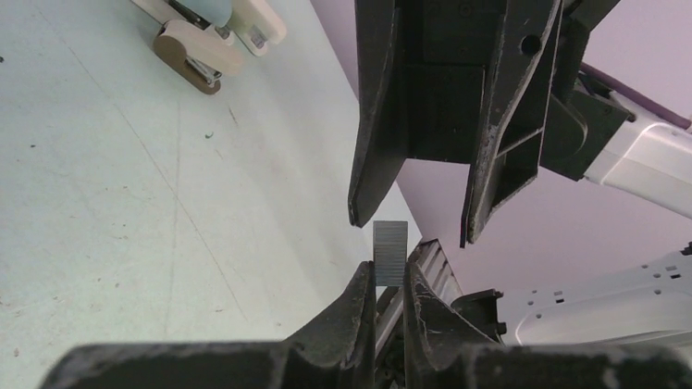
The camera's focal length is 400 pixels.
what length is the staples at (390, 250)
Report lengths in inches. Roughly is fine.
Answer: close to 1 in
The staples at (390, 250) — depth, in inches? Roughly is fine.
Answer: Somewhere near 6 in.
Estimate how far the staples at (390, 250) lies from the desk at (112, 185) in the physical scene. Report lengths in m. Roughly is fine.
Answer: My estimate is 0.23 m.
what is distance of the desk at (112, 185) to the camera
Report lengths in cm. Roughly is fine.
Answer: 27 cm from the camera.
